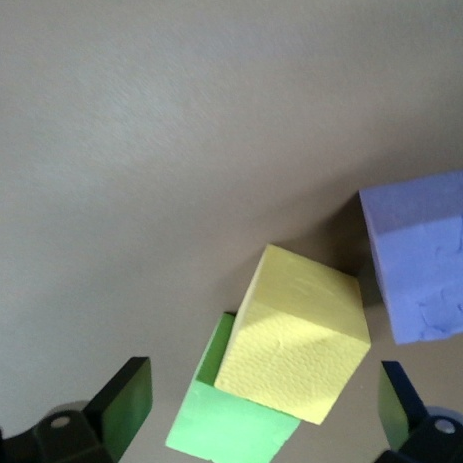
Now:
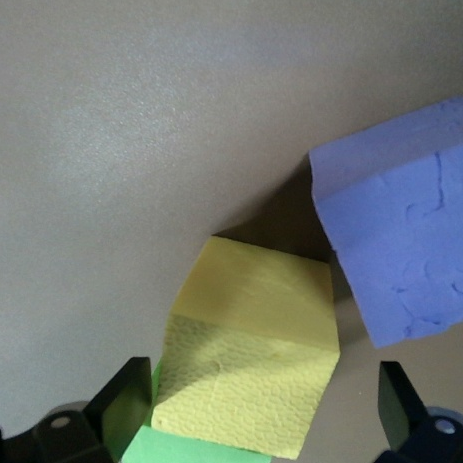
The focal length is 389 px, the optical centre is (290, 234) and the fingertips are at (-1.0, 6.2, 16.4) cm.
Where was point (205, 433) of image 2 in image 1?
[255, 395]
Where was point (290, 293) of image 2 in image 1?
[332, 297]
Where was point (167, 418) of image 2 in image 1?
[229, 380]
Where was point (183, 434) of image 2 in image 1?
[238, 394]
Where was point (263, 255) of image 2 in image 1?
[310, 265]
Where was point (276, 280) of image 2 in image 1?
[321, 286]
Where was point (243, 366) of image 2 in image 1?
[298, 346]
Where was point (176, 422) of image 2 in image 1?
[235, 384]
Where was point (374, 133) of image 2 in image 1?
[413, 187]
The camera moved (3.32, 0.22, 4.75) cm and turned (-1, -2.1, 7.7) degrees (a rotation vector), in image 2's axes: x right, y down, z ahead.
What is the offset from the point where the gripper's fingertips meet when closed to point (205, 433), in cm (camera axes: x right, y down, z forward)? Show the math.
Match in image 1: (255, 395)
Lens distortion: small
Without the rotation = (255, 395) rotated by (1, 2.1, -7.7) degrees = (291, 389)
Disparity in x = 291 - 205 = 86 px
Pixels from centre = 291 - 290 = 1 px
Depth = (focal length × move right - pixels from centre × move ahead) / disparity = (389 × 3.32 - 1 × 4.75) / 86 = (1291.48 - 4.75) / 86 = 1286.73 / 86 = 15.0 cm
Right of the camera = (x - centre x) × depth / focal length = (205 - 290) × 15.0 / 389 = -3.3 cm
Down from the camera = (y - centre y) × depth / focal length = (433 - 234) × 15.0 / 389 = 7.7 cm
From the fingertips = (right, down, depth) - fingertips = (-3.3, 7.7, 15.0) - (-1.0, 6.2, 16.4) = (-2.3, 1.5, -1.4) cm
Would closing now pinch that exact spot? maybe
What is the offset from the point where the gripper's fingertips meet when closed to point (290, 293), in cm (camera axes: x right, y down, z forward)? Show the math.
Match in image 1: (332, 297)
Lens distortion: small
Without the rotation = (332, 297) rotated by (1, 2.1, -7.7) degrees = (354, 283)
Disparity in x = 354 - 290 = 64 px
Pixels from centre = 354 - 290 = 64 px
Depth = (focal length × move right - pixels from centre × move ahead) / disparity = (389 × 3.32 - 64 × 4.75) / 64 = (1291.48 - 304) / 64 = 987.48 / 64 = 15.4 cm
Right of the camera = (x - centre x) × depth / focal length = (290 - 290) × 15.4 / 389 = 0.0 cm
Down from the camera = (y - centre y) × depth / focal length = (293 - 234) × 15.4 / 389 = 2.3 cm
From the fingertips = (right, down, depth) - fingertips = (0.0, 2.3, 15.4) - (-1.0, 6.2, 16.4) = (1.0, -3.9, -1.0) cm
Would closing now pinch that exact spot? no
